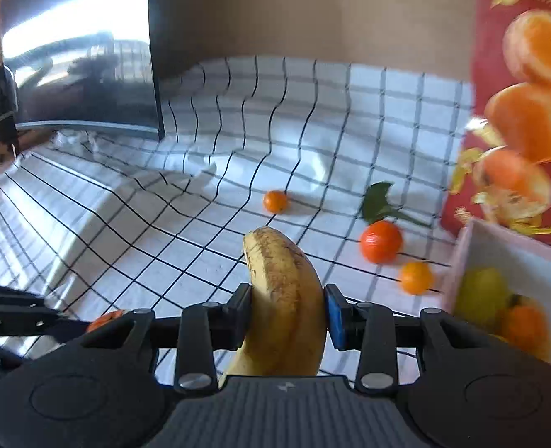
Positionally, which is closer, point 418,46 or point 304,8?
point 418,46

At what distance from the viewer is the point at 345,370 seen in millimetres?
231

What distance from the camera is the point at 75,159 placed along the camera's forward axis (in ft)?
1.546

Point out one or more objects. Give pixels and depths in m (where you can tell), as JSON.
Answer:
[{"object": "spotty banana", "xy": [282, 298], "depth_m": 0.115}, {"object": "checked cloth", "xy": [241, 152], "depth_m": 0.422}, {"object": "red box", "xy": [540, 74]}]

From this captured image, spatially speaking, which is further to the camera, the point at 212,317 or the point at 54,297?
the point at 54,297

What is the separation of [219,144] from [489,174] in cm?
36.1

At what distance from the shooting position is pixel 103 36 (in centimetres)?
33.8

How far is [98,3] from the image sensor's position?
30.8 cm

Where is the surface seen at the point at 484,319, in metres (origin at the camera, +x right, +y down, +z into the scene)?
(0.165, 0.077, 0.197)

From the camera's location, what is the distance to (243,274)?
0.320 meters

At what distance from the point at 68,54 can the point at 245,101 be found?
0.355 m

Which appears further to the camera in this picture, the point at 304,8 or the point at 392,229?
the point at 304,8

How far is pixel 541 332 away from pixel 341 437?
0.242m

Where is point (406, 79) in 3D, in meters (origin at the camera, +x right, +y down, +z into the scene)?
(0.157, -0.173, 0.320)

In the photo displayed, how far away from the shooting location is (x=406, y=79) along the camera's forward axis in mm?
320

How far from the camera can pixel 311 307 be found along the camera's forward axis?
0.382 ft

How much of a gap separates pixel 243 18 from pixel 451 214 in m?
0.381

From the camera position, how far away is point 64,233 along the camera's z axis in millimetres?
351
